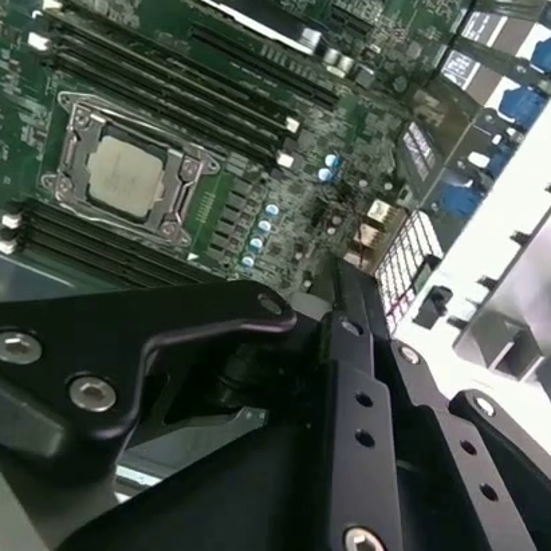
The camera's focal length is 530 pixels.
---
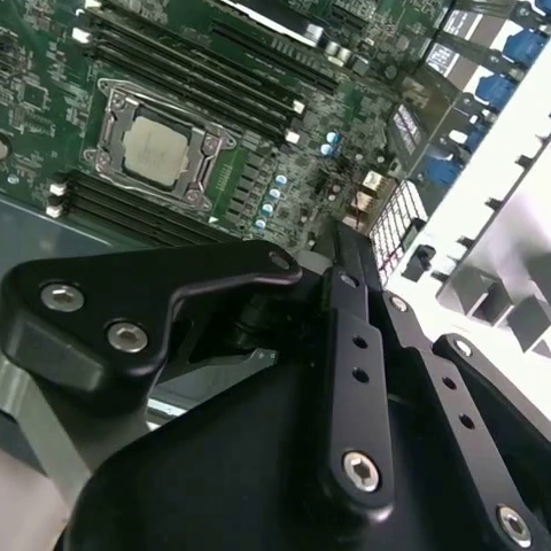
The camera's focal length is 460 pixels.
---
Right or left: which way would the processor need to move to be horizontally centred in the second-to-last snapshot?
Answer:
right
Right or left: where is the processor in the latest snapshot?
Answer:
left
